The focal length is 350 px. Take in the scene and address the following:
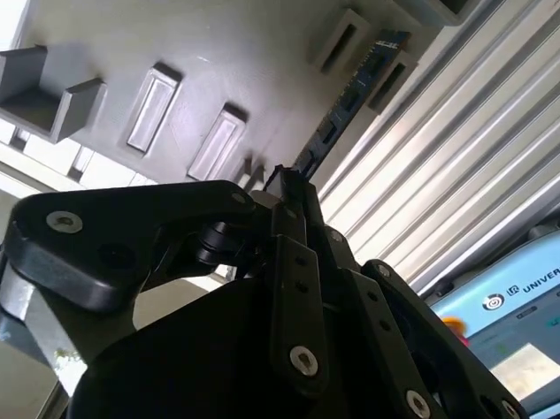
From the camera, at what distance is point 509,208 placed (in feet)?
0.93

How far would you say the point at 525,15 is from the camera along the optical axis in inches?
8.43

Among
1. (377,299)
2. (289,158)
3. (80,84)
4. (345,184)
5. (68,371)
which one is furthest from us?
(345,184)

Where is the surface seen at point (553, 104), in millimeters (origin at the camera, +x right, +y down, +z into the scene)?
(191, -73, 242)

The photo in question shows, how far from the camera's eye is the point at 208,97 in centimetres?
22.2

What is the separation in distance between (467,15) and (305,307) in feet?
0.58

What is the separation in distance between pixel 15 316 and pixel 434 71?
24.8 cm

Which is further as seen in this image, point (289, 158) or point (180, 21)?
point (289, 158)

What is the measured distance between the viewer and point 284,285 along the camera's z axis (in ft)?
0.26

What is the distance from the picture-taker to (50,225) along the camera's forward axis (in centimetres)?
6.9

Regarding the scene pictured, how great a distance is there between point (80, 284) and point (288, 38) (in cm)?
19.0

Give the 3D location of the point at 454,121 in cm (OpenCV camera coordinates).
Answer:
(12.3, -6.2, 24.6)

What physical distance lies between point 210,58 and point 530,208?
10.73 inches

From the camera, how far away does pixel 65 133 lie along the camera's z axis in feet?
0.66

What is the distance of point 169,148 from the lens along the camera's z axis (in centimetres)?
23.6

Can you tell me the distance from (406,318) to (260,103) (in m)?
0.17

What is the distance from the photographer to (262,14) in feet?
0.66

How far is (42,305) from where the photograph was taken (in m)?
0.06

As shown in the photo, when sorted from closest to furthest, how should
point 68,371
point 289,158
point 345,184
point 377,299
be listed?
1. point 68,371
2. point 377,299
3. point 289,158
4. point 345,184

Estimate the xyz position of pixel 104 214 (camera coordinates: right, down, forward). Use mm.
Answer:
(-39, 1, 78)

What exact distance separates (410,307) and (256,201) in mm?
59

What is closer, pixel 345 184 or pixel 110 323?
pixel 110 323

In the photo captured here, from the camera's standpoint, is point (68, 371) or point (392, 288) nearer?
point (68, 371)
